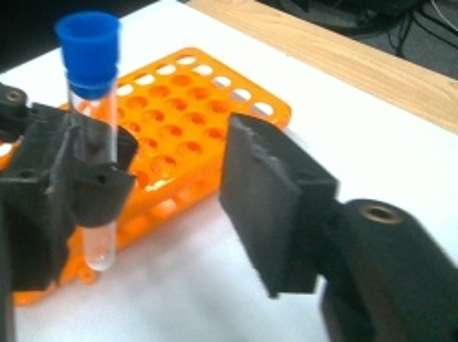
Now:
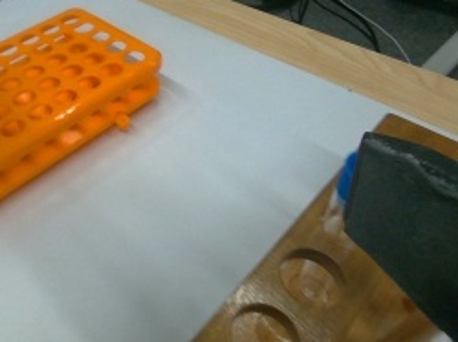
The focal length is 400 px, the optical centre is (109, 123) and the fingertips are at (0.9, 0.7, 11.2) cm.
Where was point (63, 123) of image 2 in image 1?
[188, 178]
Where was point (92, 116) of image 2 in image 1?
[216, 172]
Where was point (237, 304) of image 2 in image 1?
out of view
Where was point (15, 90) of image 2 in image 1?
[135, 137]
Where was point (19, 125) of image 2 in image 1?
[141, 176]
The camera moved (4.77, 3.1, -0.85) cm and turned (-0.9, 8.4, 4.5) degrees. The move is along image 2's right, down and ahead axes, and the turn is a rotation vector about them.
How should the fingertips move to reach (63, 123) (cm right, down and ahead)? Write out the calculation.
In image 1: (188, 178)
Lens distortion: small
Without the rotation = (188, 178) rotated by (0.9, -8.4, -4.5) degrees = (132, 167)
Parallax in x = 132 − 63 = 69 px
Pixels from centre = 132 − 109 = 23 px
Depth = (focal length × move right − pixels from centre × move ahead) / parallax = (400 × 4.77 − 23 × (-0.85)) / 69 = (1908 − (-19.55)) / 69 = 1927.55 / 69 = 27.9 cm
Right of the camera = (x − centre x) × depth / focal length = (63 − 109) × 27.9 / 400 = -3.2 cm
Down from the camera = (y − centre y) × depth / focal length = (123 − 123) × 27.9 / 400 = 0.0 cm
From the fingertips = (right, down, depth) − fingertips = (-3.2, 0.0, 27.9) − (0.9, 0.7, 11.2) = (-4.1, -0.7, 16.7) cm
Between the fingers? no
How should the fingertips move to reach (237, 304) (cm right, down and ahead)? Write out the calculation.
In image 1: out of view, so can't triangulate
Depth by eye ≈ 14.4 cm
Right of the camera = (x − centre x) × depth / focal length = (237 − 109) × 14.4 / 400 = 4.6 cm
Down from the camera = (y − centre y) × depth / focal length = (304 − 123) × 14.4 / 400 = 6.5 cm
From the fingertips = (right, down, depth) − fingertips = (4.6, 6.5, 14.4) − (0.9, 0.7, 11.2) = (3.7, 5.8, 3.2) cm
Between the fingers? no
